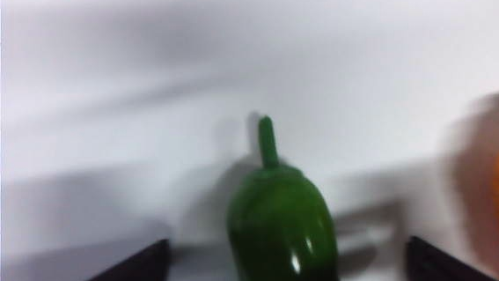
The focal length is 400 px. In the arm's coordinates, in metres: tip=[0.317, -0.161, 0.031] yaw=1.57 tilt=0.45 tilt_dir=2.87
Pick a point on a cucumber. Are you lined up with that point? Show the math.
Cucumber: at (290, 277)
Going straight down, the gripper lands at: (288, 252)
Offset right in the image ≈ -0.002 m
Offset up in the image ≈ -0.003 m
Image right, in the arm's axes = (cos(yaw), sin(yaw)) = (cos(1.57), sin(1.57)) = (0.001, 1.000)
Image up, in the arm's axes = (-sin(yaw), cos(yaw)) = (-1.000, 0.001)
Move = offset right × image right + offset up × image up = -0.002 × (0.001, 1.000) + (-0.003) × (-1.000, 0.001) = (0.003, -0.002) m
New position = tip + move = (0.317, -0.161) + (0.003, -0.002) = (0.320, -0.163) m
Length of the move = √(0.003² + (-0.002)²) = 0.004 m
Lined up (within 0.02 m)? 0.004 < 0.02, so yes
